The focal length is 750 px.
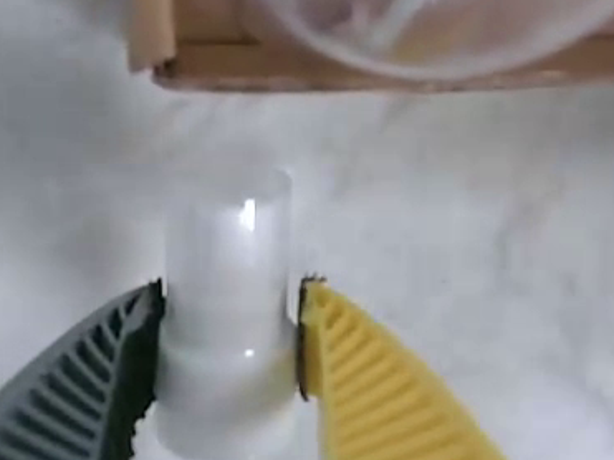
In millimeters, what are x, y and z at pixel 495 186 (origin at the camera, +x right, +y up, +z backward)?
(41, 10, -168)

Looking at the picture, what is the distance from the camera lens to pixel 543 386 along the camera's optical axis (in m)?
0.18

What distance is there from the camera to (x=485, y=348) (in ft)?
0.58

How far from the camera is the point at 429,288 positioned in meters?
0.17

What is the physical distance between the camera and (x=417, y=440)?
100 mm

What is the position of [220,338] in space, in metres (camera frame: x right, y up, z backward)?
(-0.014, -0.017, -0.120)

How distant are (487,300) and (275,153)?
5.9 cm

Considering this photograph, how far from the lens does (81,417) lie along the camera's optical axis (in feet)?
0.32

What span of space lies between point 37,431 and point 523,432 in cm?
12.5

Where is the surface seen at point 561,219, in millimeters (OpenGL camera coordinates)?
(56, 3, -172)

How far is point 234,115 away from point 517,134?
62mm

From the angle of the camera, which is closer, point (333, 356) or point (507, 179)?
point (333, 356)

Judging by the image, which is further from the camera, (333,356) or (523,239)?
(523,239)

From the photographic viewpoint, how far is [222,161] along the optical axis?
15.3 cm

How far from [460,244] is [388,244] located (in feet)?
0.05

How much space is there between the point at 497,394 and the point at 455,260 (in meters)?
0.04

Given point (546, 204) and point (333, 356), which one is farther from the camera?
point (546, 204)

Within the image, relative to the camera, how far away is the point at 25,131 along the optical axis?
0.14 m

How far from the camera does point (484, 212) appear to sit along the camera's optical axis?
0.554 ft

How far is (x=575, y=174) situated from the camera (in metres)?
0.17

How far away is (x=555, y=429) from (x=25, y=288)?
0.13 meters
